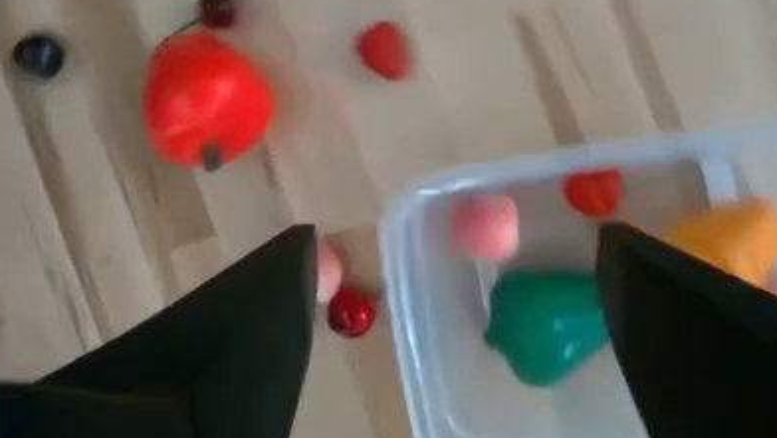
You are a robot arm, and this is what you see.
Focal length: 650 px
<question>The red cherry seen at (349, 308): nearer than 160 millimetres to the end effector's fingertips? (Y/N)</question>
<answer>N</answer>
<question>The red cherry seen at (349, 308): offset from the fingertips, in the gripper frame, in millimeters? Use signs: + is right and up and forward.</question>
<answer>-38, -127, 162</answer>
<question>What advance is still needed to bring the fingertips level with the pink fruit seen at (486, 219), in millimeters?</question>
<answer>153</answer>
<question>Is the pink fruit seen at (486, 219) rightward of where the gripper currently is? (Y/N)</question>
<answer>Y</answer>
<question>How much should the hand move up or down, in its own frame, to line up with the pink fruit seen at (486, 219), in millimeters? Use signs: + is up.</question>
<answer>-75</answer>
